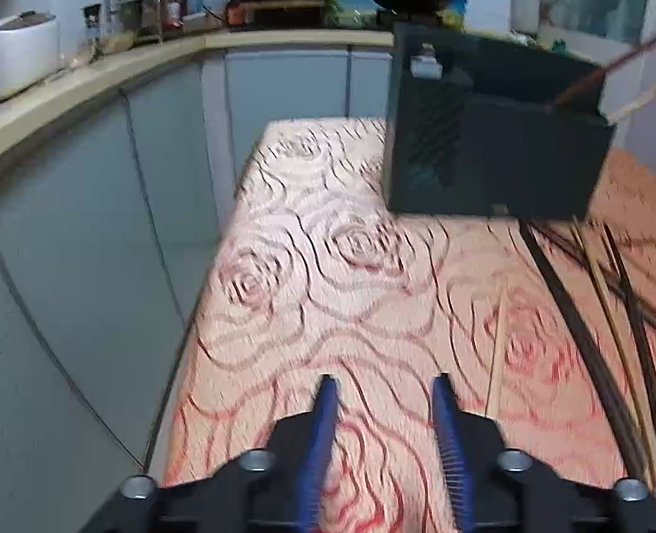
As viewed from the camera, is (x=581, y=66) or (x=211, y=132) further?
(x=211, y=132)

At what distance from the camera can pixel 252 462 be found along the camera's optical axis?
0.247ft

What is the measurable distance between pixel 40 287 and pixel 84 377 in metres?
0.19

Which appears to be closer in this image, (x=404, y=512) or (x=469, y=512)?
(x=469, y=512)

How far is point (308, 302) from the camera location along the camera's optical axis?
0.25 metres

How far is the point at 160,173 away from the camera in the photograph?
88.5 cm

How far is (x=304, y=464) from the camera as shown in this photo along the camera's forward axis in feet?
0.26

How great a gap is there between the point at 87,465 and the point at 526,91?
0.83 metres

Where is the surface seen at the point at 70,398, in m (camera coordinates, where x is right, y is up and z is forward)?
(-0.436, -0.205, 0.526)

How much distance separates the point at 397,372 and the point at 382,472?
0.198 feet

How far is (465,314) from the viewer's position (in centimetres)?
24.2

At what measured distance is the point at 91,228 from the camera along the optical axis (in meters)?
0.61

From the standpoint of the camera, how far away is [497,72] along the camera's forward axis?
11.52 inches

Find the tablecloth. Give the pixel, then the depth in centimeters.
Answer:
(318, 283), 27.0 centimeters

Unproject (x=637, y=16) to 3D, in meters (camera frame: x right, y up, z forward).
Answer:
(0.793, 0.709, 0.651)

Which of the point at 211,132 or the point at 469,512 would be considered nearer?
the point at 469,512

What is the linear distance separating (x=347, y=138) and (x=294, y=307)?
12.52 inches

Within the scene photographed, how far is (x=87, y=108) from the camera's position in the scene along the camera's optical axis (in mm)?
551
